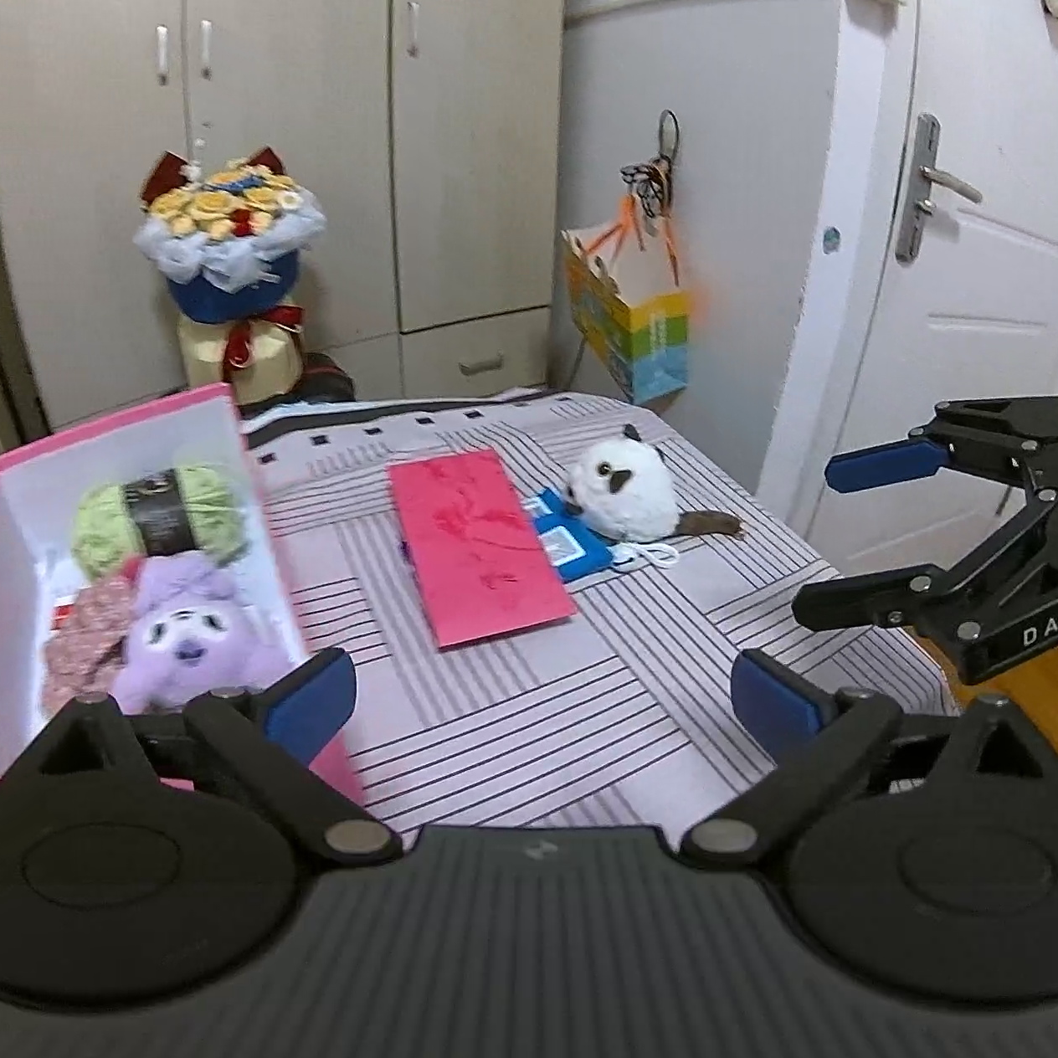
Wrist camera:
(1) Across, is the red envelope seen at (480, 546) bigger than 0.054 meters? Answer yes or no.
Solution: yes
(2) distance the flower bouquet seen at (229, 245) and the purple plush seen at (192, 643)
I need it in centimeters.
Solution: 59.8 centimeters
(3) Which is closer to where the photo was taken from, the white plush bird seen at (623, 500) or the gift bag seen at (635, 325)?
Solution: the white plush bird
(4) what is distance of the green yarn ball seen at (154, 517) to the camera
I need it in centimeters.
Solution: 35.4 centimeters
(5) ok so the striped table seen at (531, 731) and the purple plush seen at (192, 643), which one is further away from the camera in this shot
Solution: the striped table
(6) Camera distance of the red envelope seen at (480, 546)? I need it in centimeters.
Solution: 42.0 centimeters
